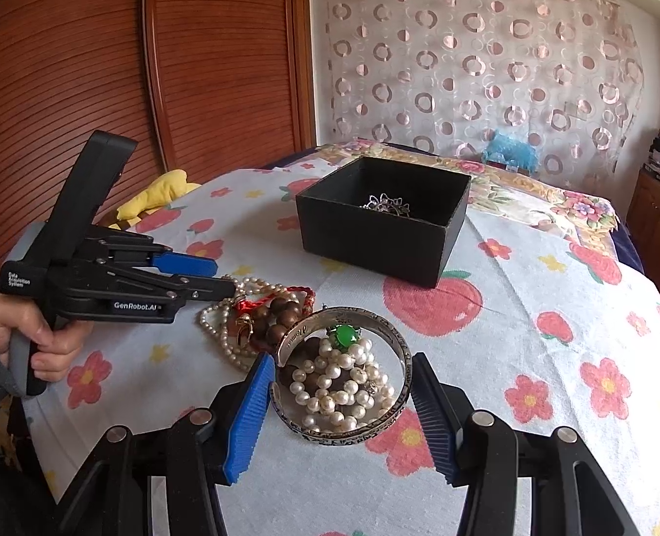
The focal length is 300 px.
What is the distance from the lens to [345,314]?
0.434 feet

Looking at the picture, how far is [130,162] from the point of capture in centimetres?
74.3

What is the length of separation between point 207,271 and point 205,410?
0.193 meters

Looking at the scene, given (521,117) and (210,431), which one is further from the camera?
(521,117)

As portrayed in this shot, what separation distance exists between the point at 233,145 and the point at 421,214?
97.9 cm

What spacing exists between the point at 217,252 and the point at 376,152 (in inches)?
48.69

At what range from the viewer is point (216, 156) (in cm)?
100.8

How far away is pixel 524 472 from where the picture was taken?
0.171ft

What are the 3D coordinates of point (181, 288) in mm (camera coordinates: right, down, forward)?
(-98, 13, 181)

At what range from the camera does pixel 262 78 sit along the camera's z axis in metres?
1.047

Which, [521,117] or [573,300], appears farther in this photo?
[521,117]

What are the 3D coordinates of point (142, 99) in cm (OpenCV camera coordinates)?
(-58.8, -53.4, 69.0)

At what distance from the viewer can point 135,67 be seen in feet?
2.019

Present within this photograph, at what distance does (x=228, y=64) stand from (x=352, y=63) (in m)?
1.330

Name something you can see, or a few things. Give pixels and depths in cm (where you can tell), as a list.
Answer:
- black box (382, 230): 21.9 cm
- silver bangle (394, 332)

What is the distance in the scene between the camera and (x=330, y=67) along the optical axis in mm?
1935

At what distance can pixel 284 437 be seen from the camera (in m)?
0.143

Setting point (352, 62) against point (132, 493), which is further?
point (352, 62)
